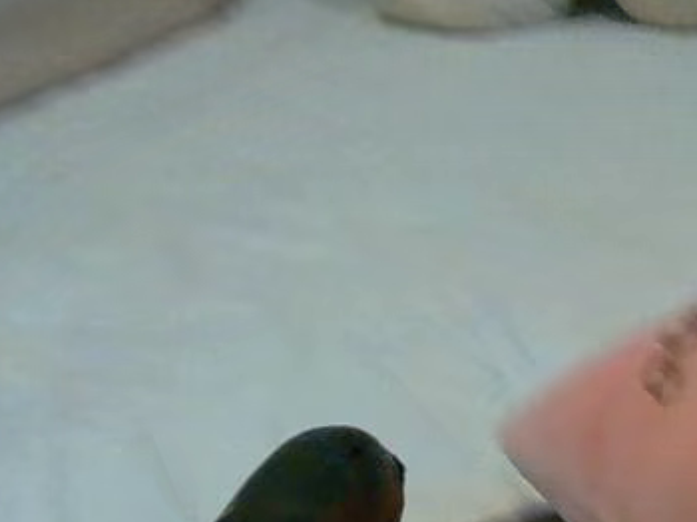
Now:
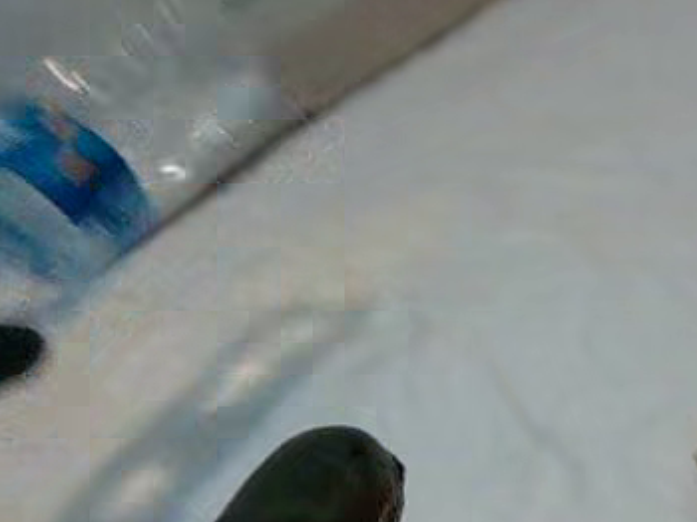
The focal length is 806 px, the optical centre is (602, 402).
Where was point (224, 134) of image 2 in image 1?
out of view
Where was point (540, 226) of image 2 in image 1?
[225, 293]
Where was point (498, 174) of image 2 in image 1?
[179, 230]
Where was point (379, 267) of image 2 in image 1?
[18, 338]
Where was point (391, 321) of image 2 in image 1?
[29, 406]
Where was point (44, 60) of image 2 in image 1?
out of view
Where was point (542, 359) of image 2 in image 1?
[218, 451]
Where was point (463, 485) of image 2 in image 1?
out of view
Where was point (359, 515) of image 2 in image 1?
on the gripper
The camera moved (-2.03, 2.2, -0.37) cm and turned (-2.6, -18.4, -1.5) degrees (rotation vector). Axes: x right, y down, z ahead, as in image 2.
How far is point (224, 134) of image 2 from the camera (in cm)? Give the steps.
In image 1: out of view, so can't triangulate
Depth ≈ 67.2 cm
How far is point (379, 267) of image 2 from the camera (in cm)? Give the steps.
In image 1: (18, 338)
Lens distortion: too large to triangulate
Depth ≈ 49.4 cm
